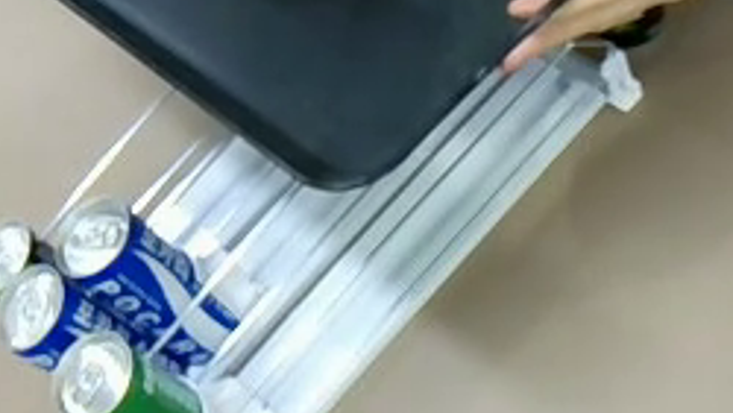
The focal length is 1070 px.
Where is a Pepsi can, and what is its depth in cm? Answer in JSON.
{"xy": [148, 282], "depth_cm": 58.6}
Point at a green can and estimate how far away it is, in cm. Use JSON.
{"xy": [127, 399], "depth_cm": 52.1}
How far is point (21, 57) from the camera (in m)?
0.881
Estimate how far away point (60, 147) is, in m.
0.811
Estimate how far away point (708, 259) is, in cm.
61.4
